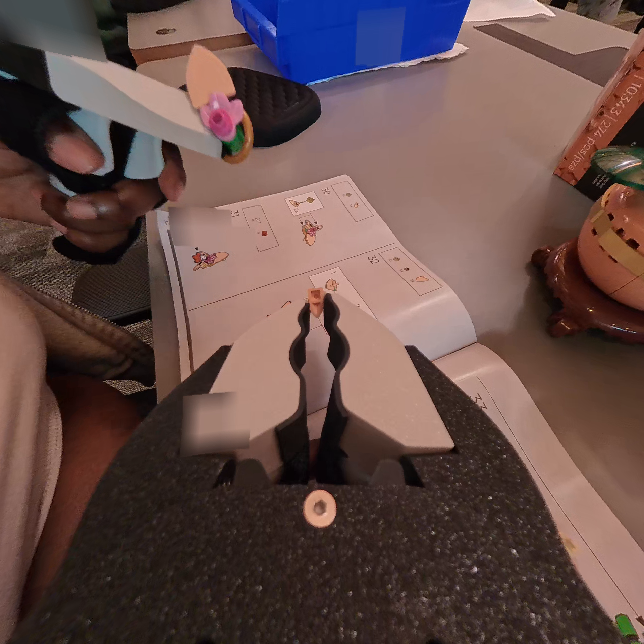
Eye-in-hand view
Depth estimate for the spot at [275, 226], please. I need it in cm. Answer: Looks like 23.2 cm.
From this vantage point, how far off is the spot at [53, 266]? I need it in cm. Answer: Roughly 113.7 cm.
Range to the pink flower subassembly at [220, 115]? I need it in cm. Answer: Its depth is about 9.3 cm.
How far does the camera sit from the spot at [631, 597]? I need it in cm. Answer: Approximately 11.2 cm.
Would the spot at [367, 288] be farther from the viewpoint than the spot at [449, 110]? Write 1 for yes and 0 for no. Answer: 0
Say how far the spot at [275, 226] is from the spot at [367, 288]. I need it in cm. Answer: 10.1 cm or so.
